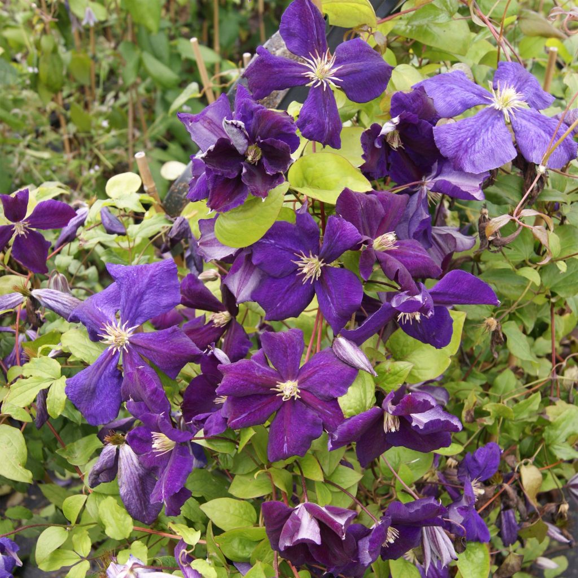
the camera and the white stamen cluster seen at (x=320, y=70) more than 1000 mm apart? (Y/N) N.
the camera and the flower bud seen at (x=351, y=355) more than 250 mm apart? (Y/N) Y.
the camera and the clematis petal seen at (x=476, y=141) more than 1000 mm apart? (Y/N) N.
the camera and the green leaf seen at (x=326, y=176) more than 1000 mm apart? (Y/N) N.
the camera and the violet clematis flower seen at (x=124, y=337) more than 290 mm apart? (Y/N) Y.
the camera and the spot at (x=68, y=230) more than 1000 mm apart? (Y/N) N.
